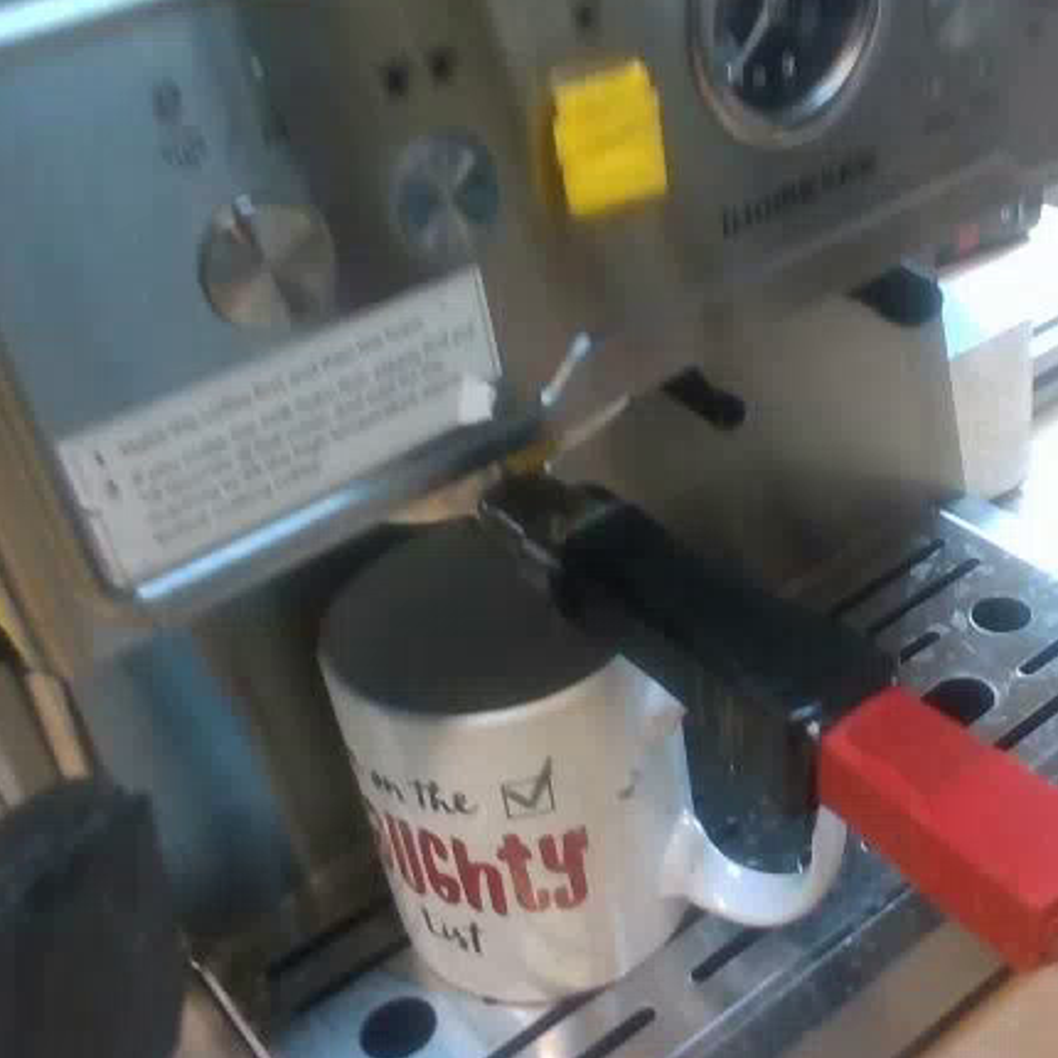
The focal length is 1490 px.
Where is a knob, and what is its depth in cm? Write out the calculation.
Position in the image: (266, 262)
Opposite edges: (200, 262), (335, 262)
Size in the image = 335 - 200 = 135 px
Actual size ≈ 2.0 cm
Distance from the camera = focal length · actual size / size in the image = 1490 · 2.0 / 135 = 22.1 cm
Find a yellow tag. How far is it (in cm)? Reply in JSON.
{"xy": [608, 136], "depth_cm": 23.9}
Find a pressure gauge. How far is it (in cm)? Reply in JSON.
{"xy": [788, 1], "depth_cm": 26.1}
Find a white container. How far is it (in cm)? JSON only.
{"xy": [990, 394], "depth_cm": 59.0}
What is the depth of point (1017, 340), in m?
0.585
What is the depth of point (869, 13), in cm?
27.2
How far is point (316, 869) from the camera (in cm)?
41.0
